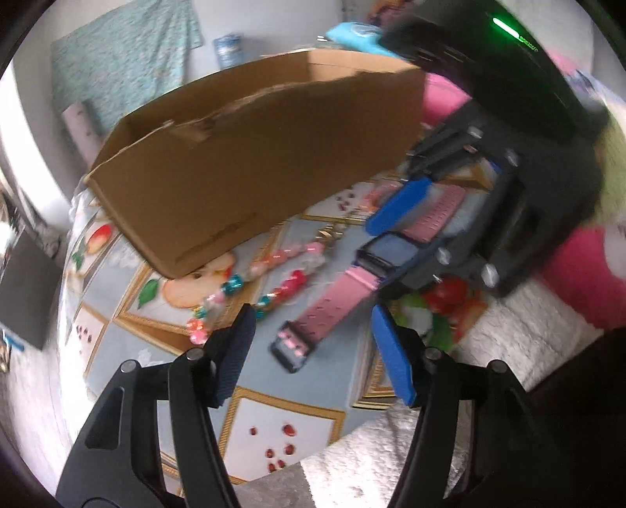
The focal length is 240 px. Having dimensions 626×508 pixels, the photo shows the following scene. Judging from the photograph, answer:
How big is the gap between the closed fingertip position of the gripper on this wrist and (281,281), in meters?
0.065

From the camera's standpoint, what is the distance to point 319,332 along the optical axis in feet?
0.447

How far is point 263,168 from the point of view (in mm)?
180

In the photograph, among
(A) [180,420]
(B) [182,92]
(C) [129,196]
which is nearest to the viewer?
(A) [180,420]

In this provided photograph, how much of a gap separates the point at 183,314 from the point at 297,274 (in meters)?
0.103

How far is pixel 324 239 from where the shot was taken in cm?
21.4

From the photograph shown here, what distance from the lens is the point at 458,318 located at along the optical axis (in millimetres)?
154

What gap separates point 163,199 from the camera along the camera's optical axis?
145 mm

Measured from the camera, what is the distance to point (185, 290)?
0.622 feet

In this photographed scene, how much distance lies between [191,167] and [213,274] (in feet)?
0.317

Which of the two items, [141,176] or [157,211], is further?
[157,211]

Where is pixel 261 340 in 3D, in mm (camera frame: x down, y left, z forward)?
(66, 38, 160)

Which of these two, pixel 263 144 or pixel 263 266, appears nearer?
pixel 263 144

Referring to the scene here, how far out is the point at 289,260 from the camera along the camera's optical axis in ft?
0.661

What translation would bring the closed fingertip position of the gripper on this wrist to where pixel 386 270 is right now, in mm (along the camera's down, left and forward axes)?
(-21, -45, 16)

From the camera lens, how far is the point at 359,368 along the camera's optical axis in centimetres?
14.3

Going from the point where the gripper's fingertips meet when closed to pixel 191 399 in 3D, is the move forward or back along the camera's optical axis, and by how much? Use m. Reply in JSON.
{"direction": "back", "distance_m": 0.080}

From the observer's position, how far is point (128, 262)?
21.4 cm

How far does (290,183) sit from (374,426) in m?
0.201

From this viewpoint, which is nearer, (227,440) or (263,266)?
(227,440)

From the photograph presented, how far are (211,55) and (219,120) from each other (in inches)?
87.47

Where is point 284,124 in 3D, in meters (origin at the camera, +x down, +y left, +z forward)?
(-0.093, 0.023, 0.163)

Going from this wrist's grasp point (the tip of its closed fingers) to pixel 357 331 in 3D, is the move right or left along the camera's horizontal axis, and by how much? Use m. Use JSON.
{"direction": "right", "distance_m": 0.030}

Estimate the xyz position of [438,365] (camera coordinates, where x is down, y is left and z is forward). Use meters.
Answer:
(0.039, -0.042, 0.066)

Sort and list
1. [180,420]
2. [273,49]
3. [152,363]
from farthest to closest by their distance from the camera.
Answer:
[273,49]
[152,363]
[180,420]

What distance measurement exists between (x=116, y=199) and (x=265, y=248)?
0.134m

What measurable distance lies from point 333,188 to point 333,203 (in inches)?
0.67
